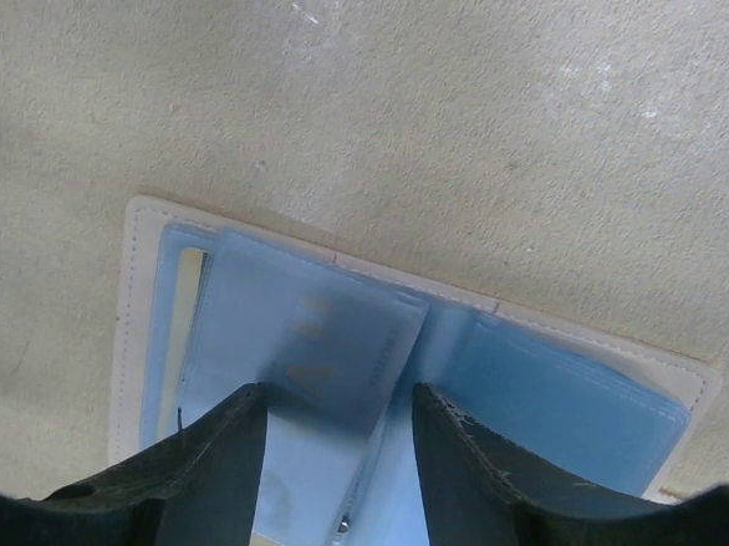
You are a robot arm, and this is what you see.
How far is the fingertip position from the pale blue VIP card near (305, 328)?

I'd put it at 0.9 inches.

